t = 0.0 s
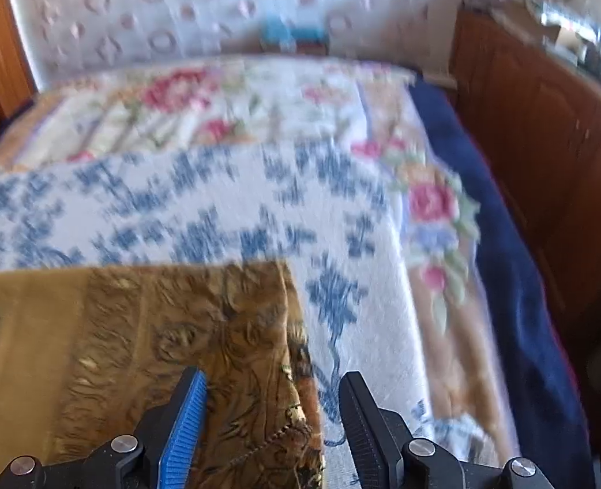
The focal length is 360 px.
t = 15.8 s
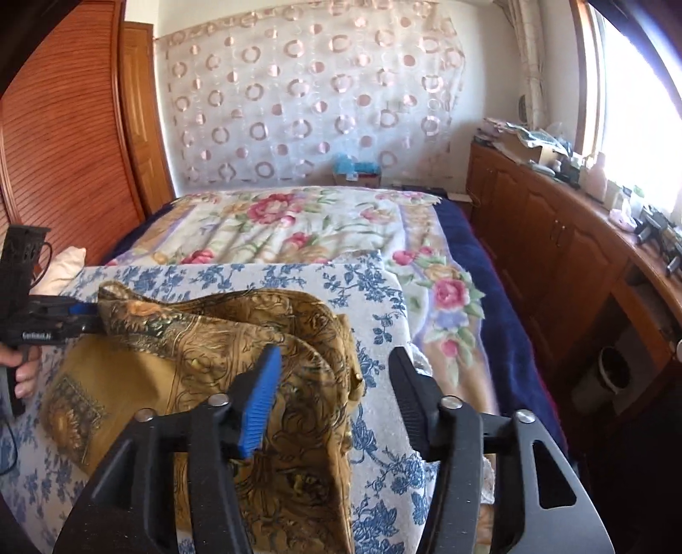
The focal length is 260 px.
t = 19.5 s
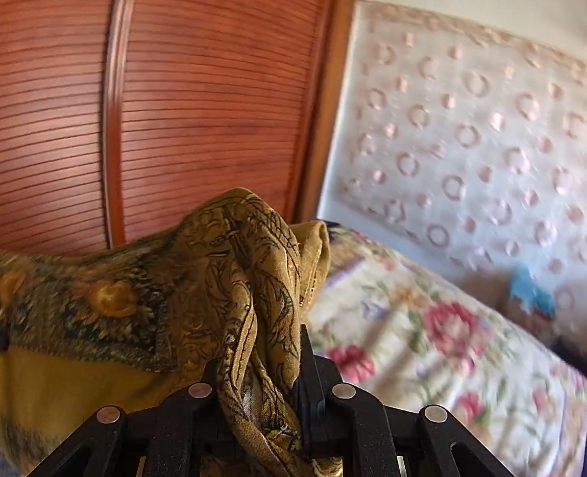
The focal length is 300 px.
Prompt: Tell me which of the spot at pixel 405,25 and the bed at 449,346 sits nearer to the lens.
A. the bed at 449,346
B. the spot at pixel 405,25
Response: A

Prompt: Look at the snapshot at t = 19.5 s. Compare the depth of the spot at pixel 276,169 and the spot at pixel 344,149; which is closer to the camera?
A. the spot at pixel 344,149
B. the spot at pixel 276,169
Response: B

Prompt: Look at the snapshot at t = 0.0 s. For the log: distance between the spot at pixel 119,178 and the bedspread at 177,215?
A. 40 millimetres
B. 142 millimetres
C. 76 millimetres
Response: C

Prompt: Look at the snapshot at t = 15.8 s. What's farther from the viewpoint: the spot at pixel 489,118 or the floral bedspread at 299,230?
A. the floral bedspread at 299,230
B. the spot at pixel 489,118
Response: B

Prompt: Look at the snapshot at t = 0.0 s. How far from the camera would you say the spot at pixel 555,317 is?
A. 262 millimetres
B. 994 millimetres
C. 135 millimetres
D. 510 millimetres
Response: B

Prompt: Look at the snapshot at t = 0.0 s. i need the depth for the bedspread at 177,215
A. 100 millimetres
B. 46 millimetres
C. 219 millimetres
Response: C

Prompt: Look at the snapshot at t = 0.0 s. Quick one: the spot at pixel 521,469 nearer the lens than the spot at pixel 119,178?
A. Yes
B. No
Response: A

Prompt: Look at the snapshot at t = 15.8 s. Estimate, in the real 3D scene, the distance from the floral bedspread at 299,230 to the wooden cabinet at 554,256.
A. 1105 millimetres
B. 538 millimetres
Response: A

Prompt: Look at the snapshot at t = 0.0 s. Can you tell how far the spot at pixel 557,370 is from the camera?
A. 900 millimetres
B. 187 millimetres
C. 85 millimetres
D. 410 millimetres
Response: D

